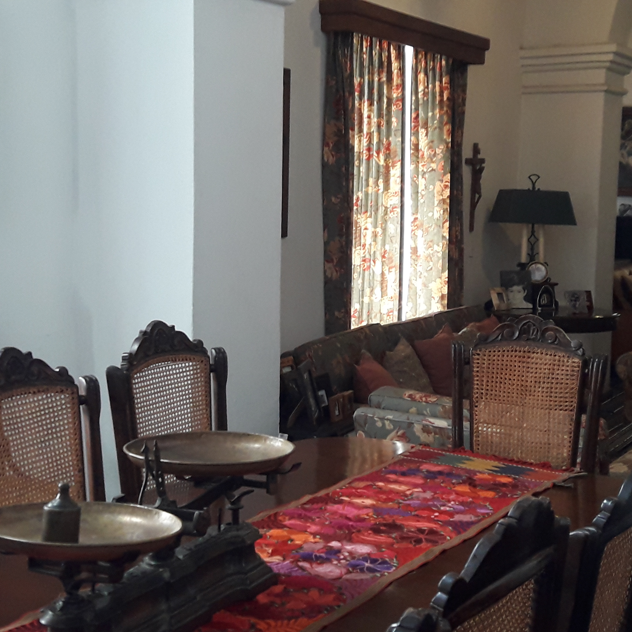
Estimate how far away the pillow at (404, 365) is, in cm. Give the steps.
Edge pixels: (396, 345), (433, 392)
True span ~ 29.0 cm
Apparent span = sqrt((433 - 396)**2 + (392 - 345)**2) = 60 px
Focal length ~ 1110 px
Distance from the camera = focal length * true span / apparent span = 1110 * 29.0 / 60 = 536.5 cm
